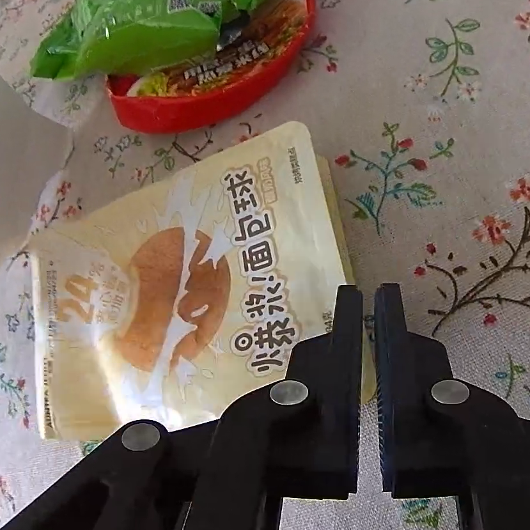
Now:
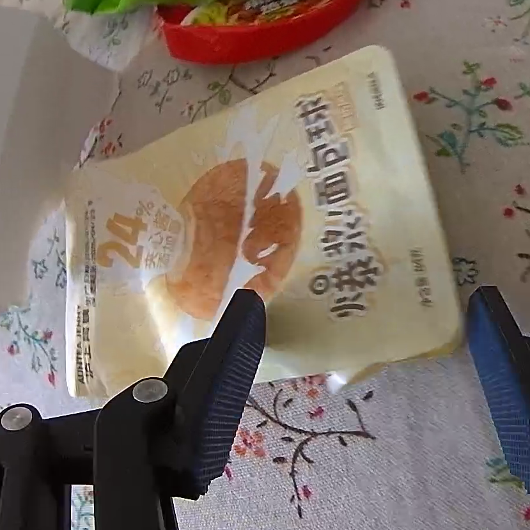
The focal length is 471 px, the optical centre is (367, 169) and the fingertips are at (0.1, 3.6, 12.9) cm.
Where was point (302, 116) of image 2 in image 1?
[230, 189]
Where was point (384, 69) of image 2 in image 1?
[303, 144]
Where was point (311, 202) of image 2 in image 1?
[237, 269]
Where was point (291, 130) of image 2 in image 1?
[221, 202]
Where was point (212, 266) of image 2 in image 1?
[152, 323]
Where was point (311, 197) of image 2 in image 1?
[238, 264]
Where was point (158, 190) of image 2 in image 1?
[107, 253]
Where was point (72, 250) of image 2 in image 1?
[38, 306]
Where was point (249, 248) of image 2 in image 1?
[183, 308]
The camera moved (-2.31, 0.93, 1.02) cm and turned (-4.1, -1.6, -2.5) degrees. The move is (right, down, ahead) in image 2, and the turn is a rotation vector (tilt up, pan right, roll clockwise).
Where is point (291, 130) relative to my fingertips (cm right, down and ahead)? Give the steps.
Same point in image 1: (221, 202)
Lens distortion: too large to triangulate
Estimated depth ≈ 15.0 cm
Right of the camera = (x − centre x) × depth ÷ focal length = (291 − 367) × 15.0 ÷ 471 = -2.4 cm
Down from the camera = (y − centre y) × depth ÷ focal length = (130 − 169) × 15.0 ÷ 471 = -1.2 cm
From the fingertips = (right, down, depth) − fingertips = (-2.4, -1.2, 15.0) − (0.1, 3.6, 12.9) = (-2.5, -4.8, 2.1) cm
Would closing now pinch that exact spot? no
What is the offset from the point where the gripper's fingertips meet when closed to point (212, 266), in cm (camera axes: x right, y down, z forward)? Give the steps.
Same point in image 1: (152, 323)
Lens distortion: too large to triangulate
Estimated depth ≈ 14.2 cm
Right of the camera ≈ -4.9 cm
Down from the camera ≈ 3.1 cm
From the fingertips = (right, down, depth) − fingertips = (-4.9, 3.1, 14.2) − (0.1, 3.6, 12.9) = (-5.0, -0.5, 1.3) cm
Would closing now pinch that exact spot? no
